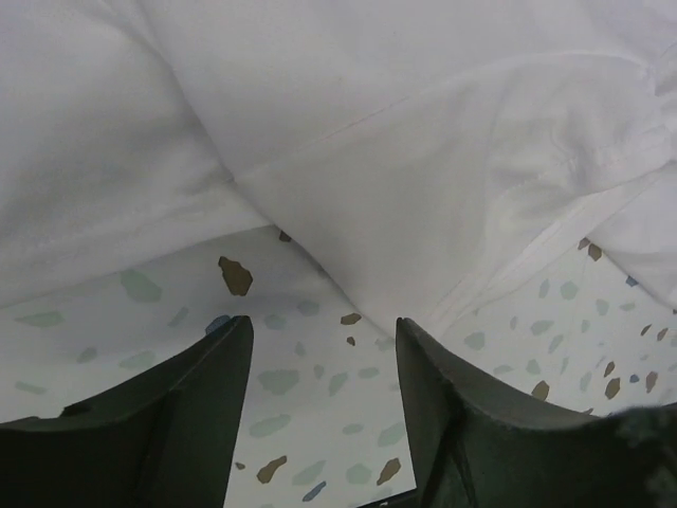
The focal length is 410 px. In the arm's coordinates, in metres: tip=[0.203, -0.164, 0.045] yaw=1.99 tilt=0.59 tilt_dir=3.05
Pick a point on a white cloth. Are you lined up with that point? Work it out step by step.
White cloth: at (436, 143)
Where the gripper would land: (298, 284)
Error right in the image ≈ 0.064 m
Error up in the image ≈ 0.060 m
Image right, in the arm's axes = (cos(yaw), sin(yaw)) = (cos(1.99), sin(1.99)) = (-0.407, 0.913)
Image up, in the arm's axes = (-sin(yaw), cos(yaw)) = (-0.913, -0.407)
Move = error right × image right + error up × image up = 0.064 × (-0.407, 0.913) + 0.060 × (-0.913, -0.407) = (-0.081, 0.034) m
Target = tip + move = (0.203, -0.164) + (-0.081, 0.034) = (0.122, -0.130) m
Distance to move = √((-0.081)² + 0.034²) = 0.088 m
Lined up (within 0.02 m)? 0.088 ≥ 0.02, so no
